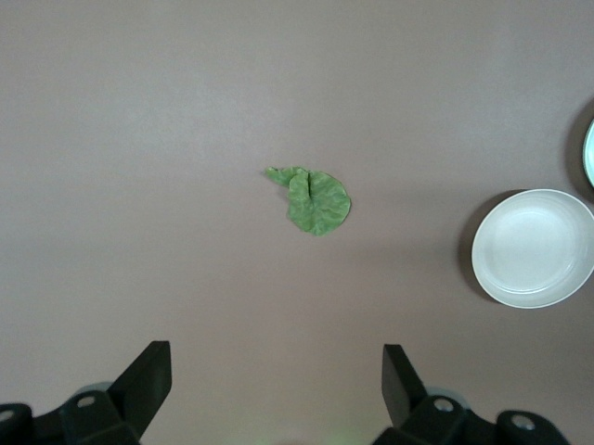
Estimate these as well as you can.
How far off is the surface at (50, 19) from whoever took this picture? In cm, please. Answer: 56.5 centimetres
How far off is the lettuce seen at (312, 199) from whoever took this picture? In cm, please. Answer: 59.2 centimetres
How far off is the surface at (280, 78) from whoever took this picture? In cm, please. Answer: 56.3 centimetres
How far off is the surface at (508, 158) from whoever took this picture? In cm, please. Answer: 56.6 centimetres
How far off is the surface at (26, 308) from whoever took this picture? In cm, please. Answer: 66.6 centimetres
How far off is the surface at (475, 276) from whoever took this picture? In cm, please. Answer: 60.8 centimetres
